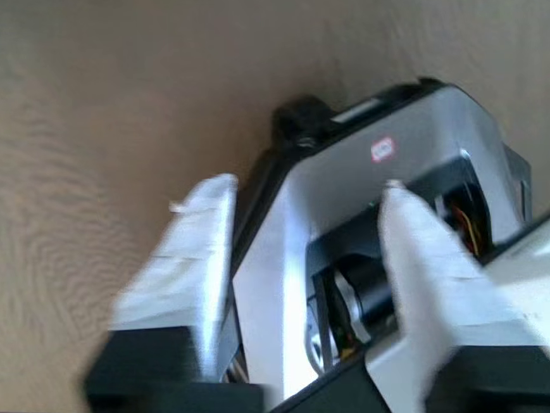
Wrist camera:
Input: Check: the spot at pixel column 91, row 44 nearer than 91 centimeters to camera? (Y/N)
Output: Y.
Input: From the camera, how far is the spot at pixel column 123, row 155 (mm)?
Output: Around 591 millimeters.
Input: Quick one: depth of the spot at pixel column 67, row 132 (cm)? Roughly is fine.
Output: 55 centimeters.
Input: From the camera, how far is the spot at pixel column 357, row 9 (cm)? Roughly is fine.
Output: Depth: 71 centimeters.
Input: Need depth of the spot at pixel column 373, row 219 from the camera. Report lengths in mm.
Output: 519 millimeters.
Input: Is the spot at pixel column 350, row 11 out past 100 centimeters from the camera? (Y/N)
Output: N.
